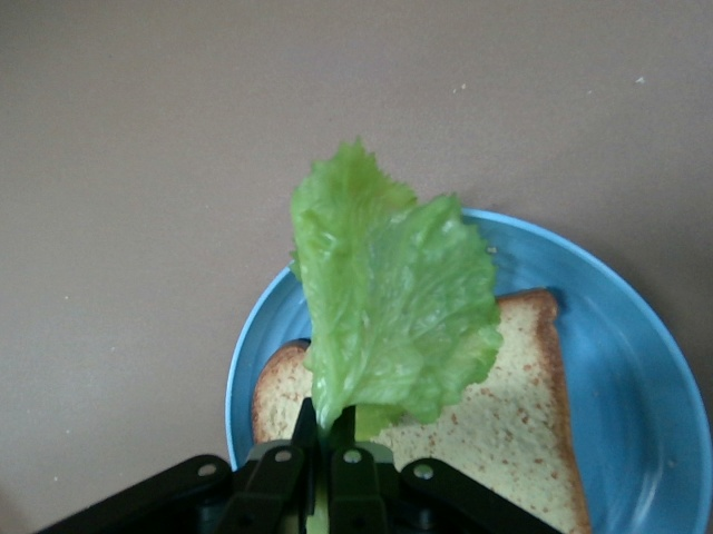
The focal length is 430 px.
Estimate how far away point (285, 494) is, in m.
0.10
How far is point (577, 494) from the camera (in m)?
0.16
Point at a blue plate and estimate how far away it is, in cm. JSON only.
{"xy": [640, 423], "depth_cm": 17.0}
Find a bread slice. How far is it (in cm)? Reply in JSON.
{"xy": [506, 436], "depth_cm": 16.8}
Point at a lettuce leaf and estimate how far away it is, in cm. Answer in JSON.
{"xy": [397, 277], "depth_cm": 14.0}
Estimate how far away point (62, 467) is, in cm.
28.3
